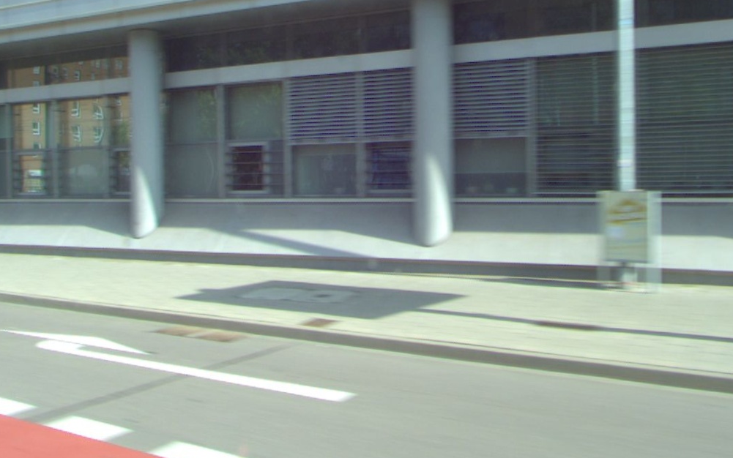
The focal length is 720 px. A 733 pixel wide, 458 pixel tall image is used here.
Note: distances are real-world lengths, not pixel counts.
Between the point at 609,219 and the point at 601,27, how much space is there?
3307mm

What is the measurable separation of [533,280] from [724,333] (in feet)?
12.1

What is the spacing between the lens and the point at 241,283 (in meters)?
10.8

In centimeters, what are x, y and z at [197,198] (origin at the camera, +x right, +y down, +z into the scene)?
(-337, -58, 1425)

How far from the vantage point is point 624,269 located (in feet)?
31.3

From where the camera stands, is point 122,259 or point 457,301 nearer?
point 457,301

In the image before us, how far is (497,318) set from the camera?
26.2 feet

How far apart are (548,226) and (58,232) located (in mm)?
10079

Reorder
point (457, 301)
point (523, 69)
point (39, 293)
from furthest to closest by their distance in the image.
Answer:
point (523, 69)
point (39, 293)
point (457, 301)

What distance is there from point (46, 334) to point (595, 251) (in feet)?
24.2

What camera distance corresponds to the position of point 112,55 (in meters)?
15.2

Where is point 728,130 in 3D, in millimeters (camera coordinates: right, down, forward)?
(5221, -1375, 10468)

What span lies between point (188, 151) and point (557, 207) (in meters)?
7.50

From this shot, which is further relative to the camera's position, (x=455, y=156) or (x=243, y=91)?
(x=243, y=91)

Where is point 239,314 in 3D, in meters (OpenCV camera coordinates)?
(-1.53, 0.98, 8.62)

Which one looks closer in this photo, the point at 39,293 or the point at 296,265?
the point at 39,293

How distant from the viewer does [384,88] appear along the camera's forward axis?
12.4 meters

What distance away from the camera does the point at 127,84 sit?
1477cm

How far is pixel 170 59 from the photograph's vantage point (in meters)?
14.5

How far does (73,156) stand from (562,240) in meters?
10.9

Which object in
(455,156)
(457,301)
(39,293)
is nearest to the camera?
(457,301)

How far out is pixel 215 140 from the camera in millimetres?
14423

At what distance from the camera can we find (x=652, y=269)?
32.5 ft
